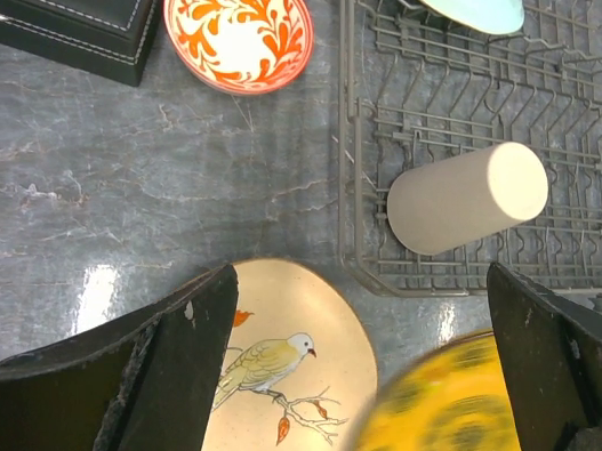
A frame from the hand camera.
how long is the beige cup near 457,200 actually, not in the image
Measure in centimetres. Just the number. 14.6
gripper aperture needed for the beige cup near 457,200? Measure in centimetres. Just the number. 6.7
How much distance lies between the small red-orange bowl near 237,19 and the beige cup near 457,200, point to point? Measure in centimetres. Just the number. 24.7
